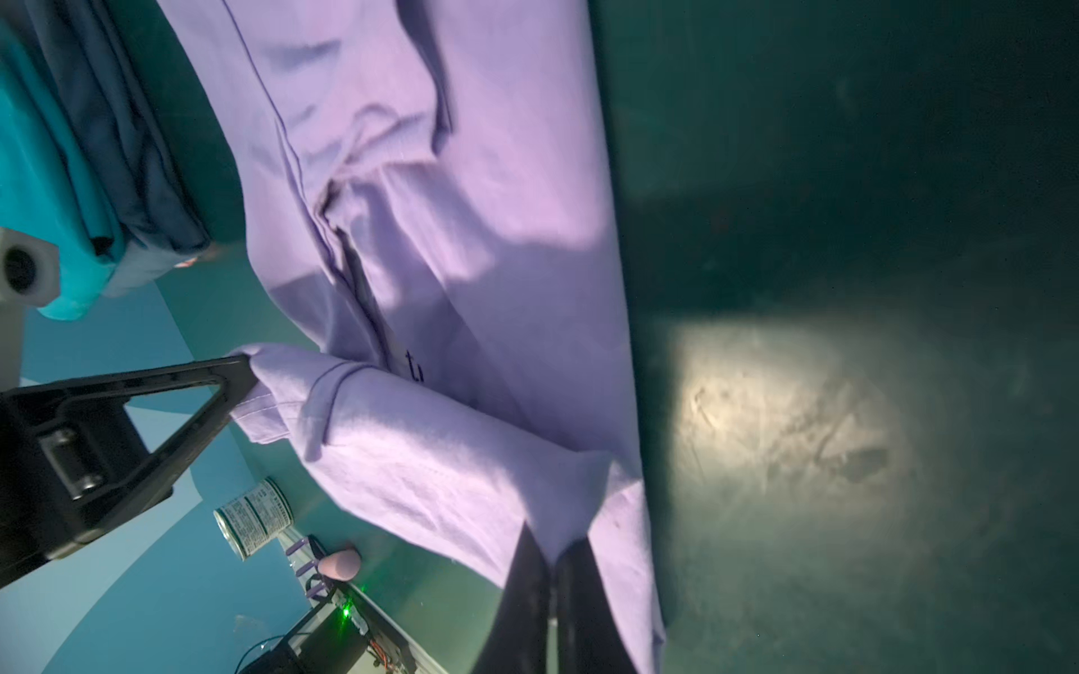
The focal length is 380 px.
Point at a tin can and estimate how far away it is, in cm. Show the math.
Location: (253, 518)
Edge pixels: (241, 496), (268, 540)
Apparent size = √((268 - 241)² + (540 - 496)²) = 52 px
True size ≈ 6.6 cm
Depth = focal length × true size / apparent size = 380 × 6.6 / 52 = 48.2 cm
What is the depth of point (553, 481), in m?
0.100
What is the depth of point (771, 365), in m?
0.099
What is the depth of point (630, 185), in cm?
10.2
